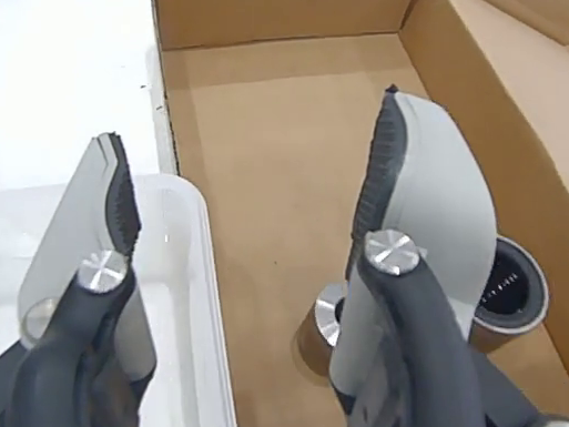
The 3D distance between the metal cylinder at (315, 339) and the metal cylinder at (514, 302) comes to 4.0 in.
